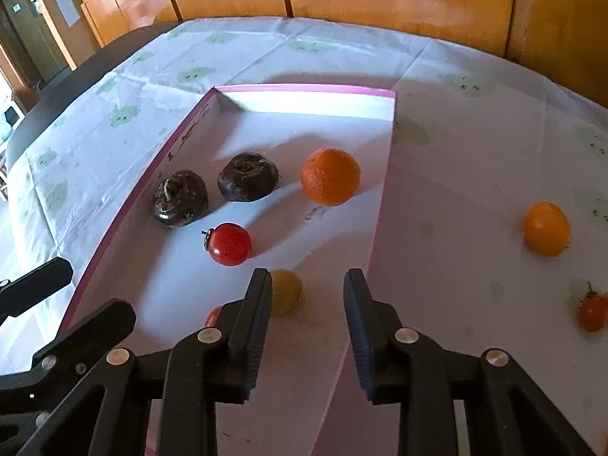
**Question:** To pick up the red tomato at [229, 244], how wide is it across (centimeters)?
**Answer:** ~2.8 centimeters

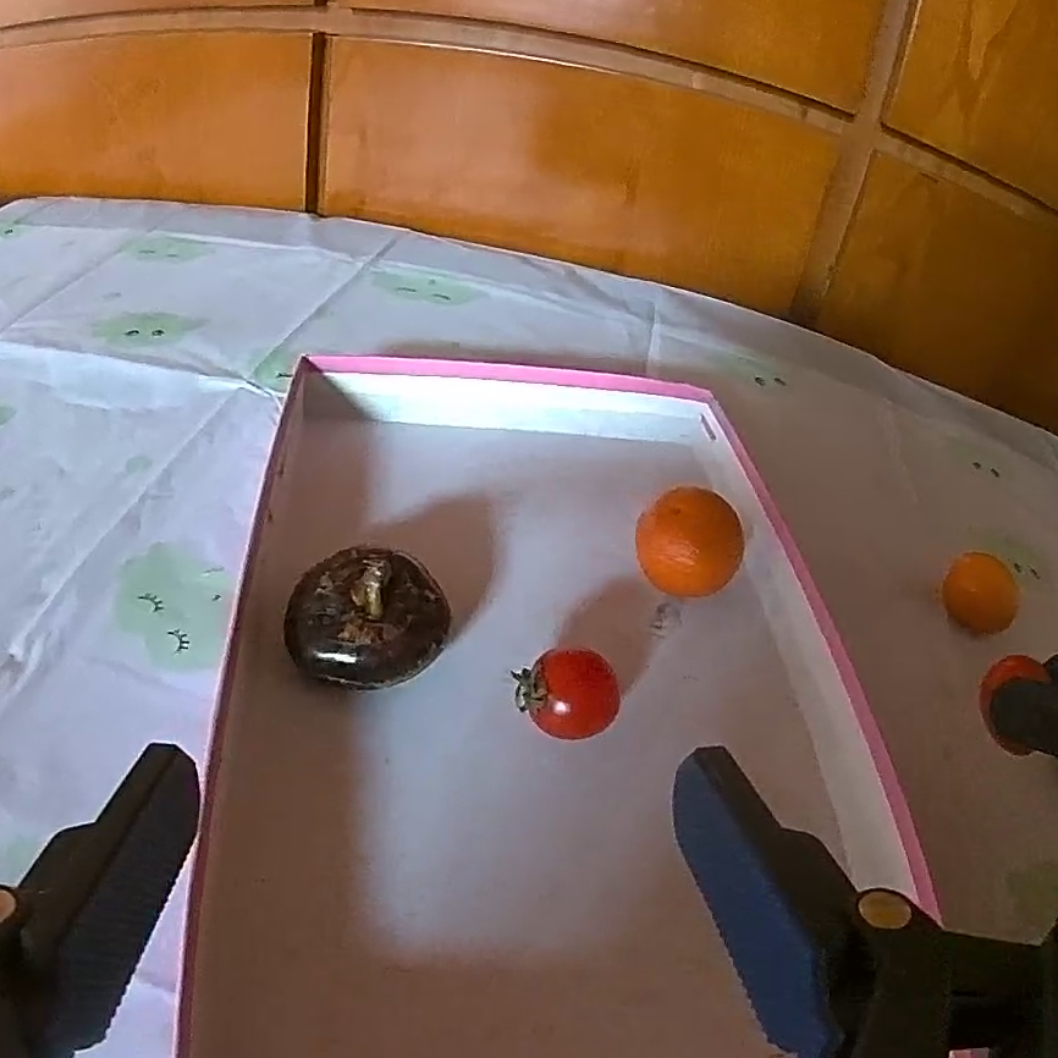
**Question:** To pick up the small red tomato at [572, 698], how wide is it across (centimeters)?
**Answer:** ~3.0 centimeters

